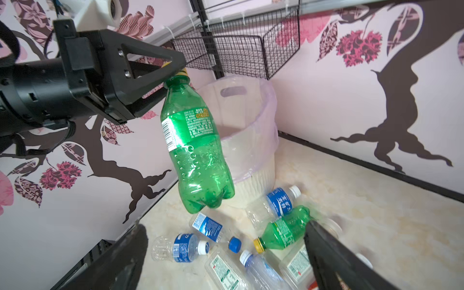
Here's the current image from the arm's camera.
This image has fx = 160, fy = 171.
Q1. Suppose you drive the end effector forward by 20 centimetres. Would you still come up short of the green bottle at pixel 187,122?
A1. Nope.

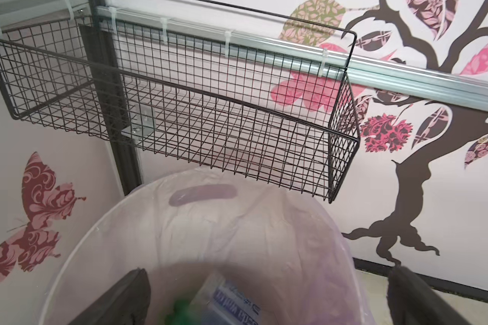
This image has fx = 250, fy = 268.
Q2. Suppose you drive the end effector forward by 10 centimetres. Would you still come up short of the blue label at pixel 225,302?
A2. Yep.

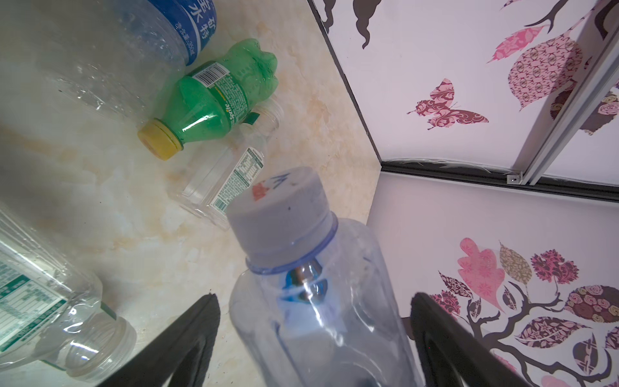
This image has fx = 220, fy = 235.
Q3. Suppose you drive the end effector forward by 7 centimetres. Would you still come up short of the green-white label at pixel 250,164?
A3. Yep.

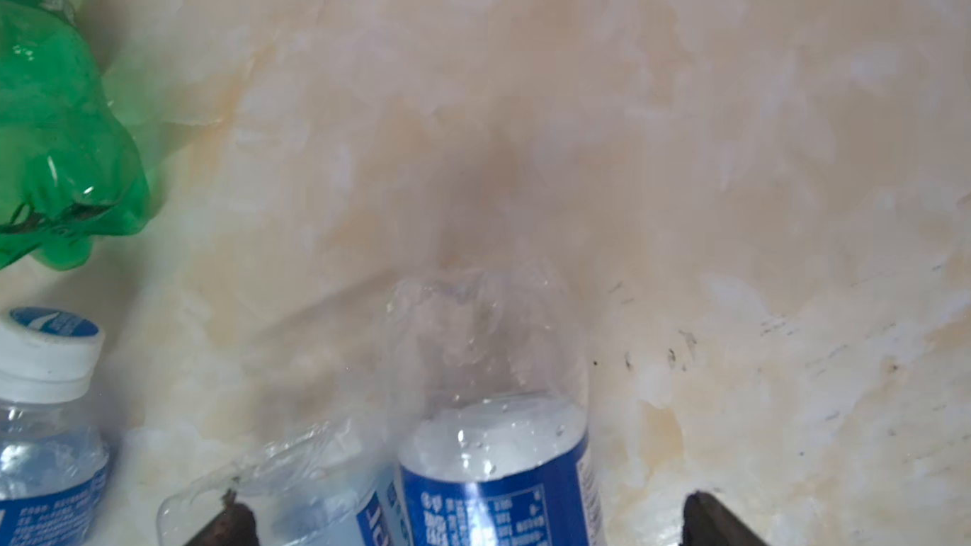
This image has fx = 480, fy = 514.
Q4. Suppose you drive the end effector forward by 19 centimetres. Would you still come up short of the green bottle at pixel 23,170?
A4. Nope.

